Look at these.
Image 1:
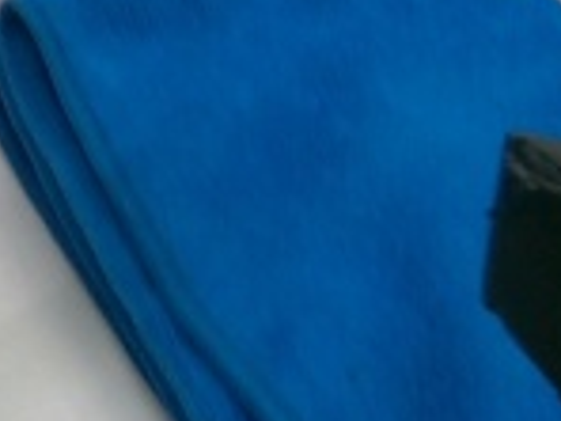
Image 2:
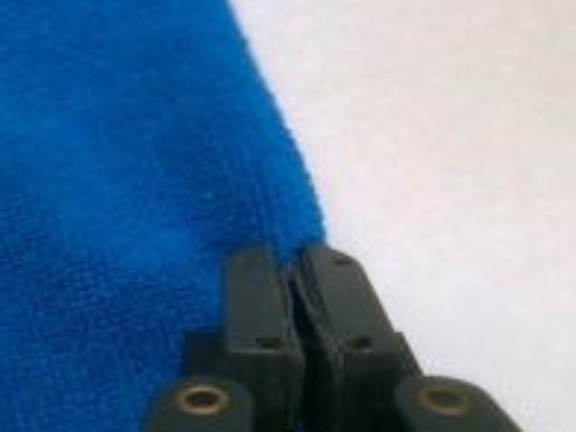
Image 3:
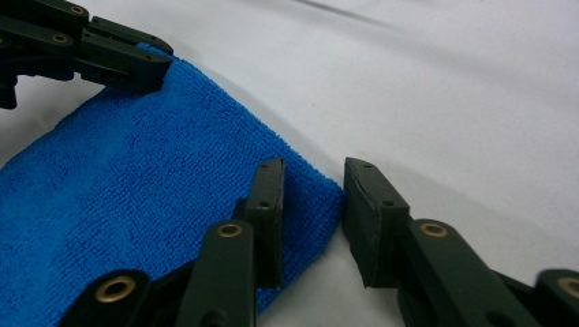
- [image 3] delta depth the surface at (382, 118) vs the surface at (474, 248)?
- 1.2 inches behind.
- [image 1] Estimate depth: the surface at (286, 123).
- 7.4 inches.
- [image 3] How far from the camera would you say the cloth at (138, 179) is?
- Somewhere near 4.7 inches.
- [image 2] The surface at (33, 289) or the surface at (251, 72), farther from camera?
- I think the surface at (251, 72).
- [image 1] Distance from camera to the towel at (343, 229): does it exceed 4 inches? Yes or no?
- Yes
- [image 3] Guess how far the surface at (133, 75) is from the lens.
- The depth is 5.9 inches.
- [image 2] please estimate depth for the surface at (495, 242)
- Roughly 6.5 inches.
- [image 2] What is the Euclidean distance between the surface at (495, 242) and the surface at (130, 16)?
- approx 4.3 inches
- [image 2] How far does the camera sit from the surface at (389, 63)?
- It's 7.4 inches away.
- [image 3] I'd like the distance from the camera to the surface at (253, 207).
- It's roughly 2.7 inches from the lens.
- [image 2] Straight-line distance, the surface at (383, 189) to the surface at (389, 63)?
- approx 1.7 inches
